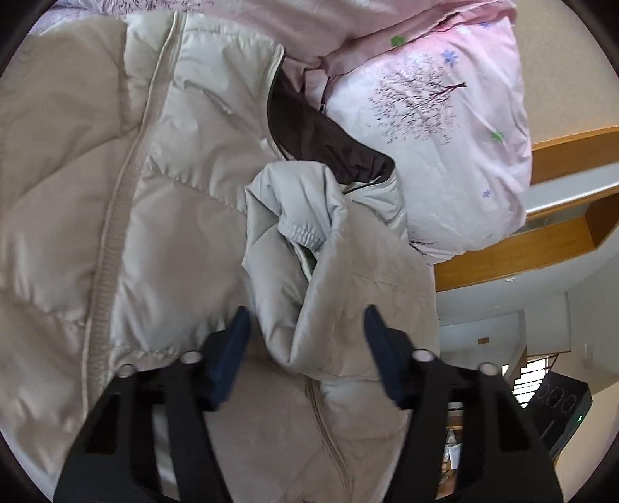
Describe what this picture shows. A black gripper is poised over a pale padded garment with a sleeve folded across it, lying beside pink printed bedding in a room with wooden trim.
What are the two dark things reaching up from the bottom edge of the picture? They are the black fingers of a gripper.
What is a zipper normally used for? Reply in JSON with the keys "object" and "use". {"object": "zipper", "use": "fastening and unfastening two edges of fabric"}
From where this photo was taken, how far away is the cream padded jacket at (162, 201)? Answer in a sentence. From where the picture was taken, the cream padded jacket at (162, 201) is about 106 millimeters away.
